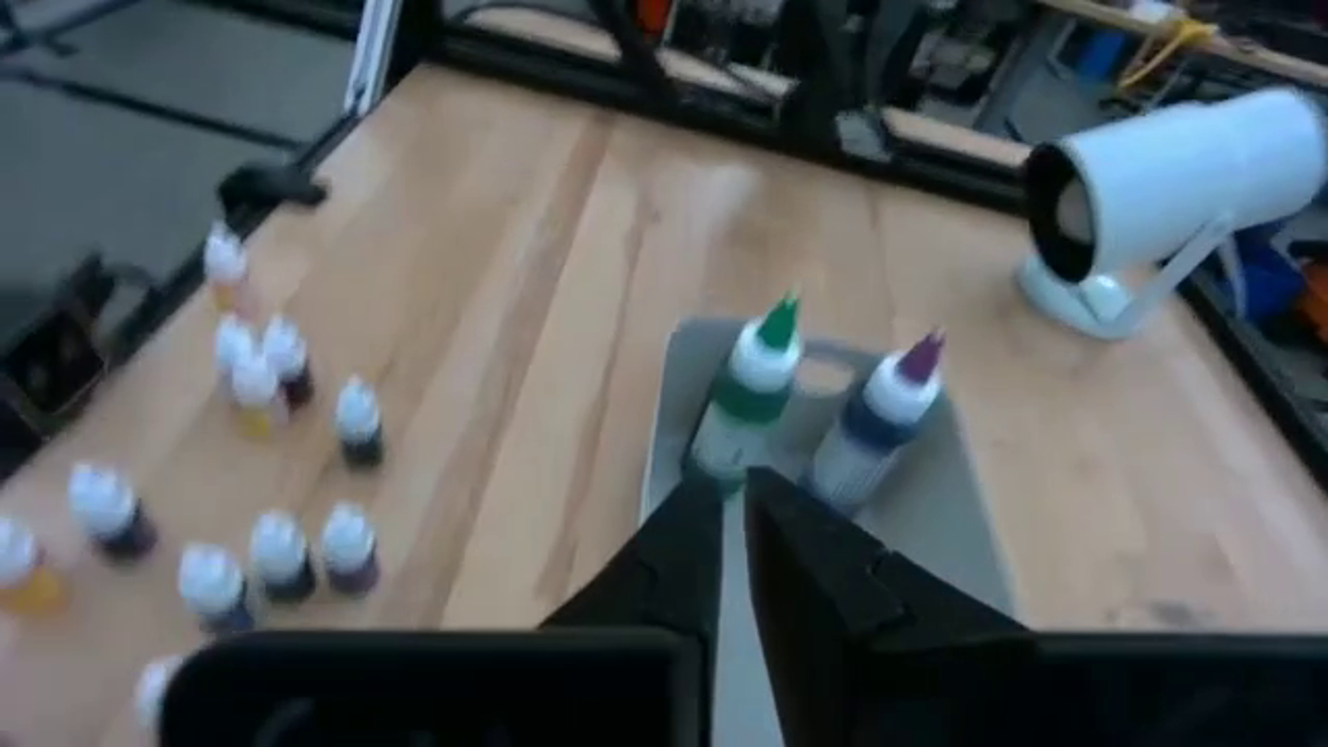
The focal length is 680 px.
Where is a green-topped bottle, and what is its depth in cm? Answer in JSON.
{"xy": [754, 384], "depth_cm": 28.2}
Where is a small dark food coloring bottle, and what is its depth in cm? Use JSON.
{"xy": [347, 532], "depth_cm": 24.8}
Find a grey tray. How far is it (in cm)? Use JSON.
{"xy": [924, 515], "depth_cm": 30.6}
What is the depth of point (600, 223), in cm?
49.1
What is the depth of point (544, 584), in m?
0.293
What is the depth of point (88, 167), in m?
1.645
